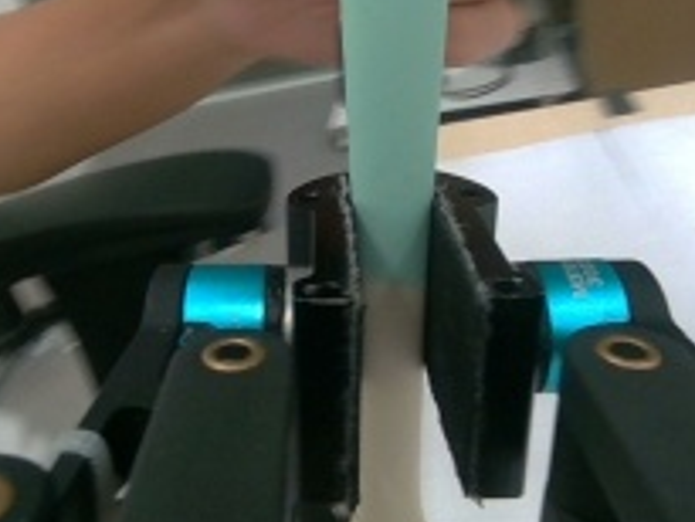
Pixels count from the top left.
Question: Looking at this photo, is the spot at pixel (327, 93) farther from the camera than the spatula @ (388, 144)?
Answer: Yes.

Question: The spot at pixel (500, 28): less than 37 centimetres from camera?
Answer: Yes.

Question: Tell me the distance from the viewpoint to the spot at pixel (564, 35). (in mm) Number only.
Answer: 2305

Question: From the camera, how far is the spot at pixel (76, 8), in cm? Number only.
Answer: 29.2

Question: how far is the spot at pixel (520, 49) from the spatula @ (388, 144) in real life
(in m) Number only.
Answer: 2.374

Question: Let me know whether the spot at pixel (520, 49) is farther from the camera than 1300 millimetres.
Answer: Yes.

